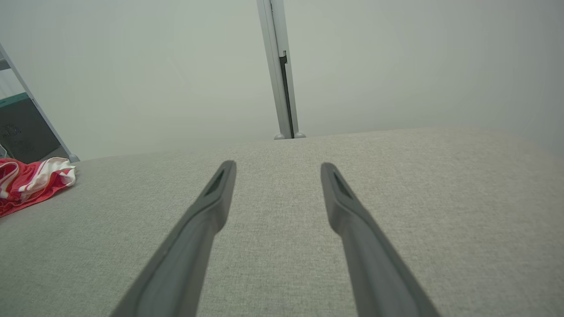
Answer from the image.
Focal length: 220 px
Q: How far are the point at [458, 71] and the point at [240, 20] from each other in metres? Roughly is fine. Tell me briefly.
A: Going straight from the point at [458, 71] to the point at [240, 20] covers 0.60m.
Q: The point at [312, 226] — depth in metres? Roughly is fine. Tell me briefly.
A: The distance between the lens and the point at [312, 226] is 0.23m.
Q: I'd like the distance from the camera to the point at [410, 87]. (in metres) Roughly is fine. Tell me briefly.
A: From the lens, the point at [410, 87] is about 0.60m away.
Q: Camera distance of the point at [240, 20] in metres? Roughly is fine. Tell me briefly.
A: From where the picture was taken, the point at [240, 20] is about 0.59m away.
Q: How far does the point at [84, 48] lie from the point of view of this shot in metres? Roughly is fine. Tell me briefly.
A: From the viewpoint of this photo, the point at [84, 48] is 0.69m away.
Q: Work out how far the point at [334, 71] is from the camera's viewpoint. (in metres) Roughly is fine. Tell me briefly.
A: The range from the camera to the point at [334, 71] is 0.61m.
